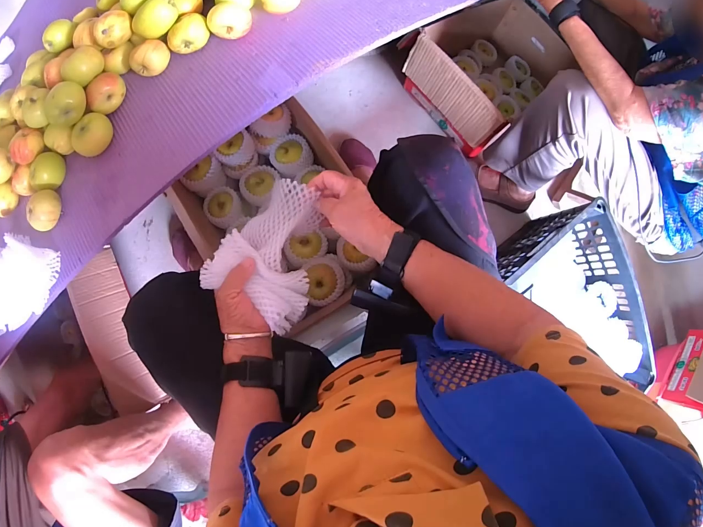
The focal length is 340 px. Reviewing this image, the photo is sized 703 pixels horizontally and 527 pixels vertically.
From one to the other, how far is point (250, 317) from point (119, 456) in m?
0.329

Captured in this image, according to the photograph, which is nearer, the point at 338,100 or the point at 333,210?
the point at 333,210

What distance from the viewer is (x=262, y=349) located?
0.377 meters

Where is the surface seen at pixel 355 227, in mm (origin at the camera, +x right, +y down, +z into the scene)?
(4, -39, 371)

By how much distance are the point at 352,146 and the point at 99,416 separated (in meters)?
0.980

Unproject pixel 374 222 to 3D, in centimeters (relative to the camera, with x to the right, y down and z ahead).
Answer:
(2.6, -4.5, 36.8)

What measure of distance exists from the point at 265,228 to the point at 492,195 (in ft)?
2.065

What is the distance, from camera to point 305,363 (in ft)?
1.292

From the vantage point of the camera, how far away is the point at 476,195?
0.381 metres

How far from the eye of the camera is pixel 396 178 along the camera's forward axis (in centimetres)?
41.0

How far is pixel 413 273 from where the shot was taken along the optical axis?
0.361 meters

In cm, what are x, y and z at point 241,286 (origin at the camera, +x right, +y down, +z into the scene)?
(-12.7, 2.6, 37.4)

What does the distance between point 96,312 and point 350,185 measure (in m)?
0.577

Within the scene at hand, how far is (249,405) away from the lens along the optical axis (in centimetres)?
33.1

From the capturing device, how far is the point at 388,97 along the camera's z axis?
0.847m

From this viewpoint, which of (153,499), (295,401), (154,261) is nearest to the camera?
(295,401)

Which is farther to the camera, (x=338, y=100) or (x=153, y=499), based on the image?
(x=338, y=100)

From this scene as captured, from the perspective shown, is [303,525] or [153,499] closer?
[303,525]

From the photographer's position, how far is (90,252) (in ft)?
1.180

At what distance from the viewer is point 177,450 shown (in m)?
0.760

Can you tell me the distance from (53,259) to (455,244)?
549mm

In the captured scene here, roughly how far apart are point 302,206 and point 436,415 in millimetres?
290

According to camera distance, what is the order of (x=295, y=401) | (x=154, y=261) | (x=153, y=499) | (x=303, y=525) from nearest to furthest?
1. (x=303, y=525)
2. (x=295, y=401)
3. (x=153, y=499)
4. (x=154, y=261)
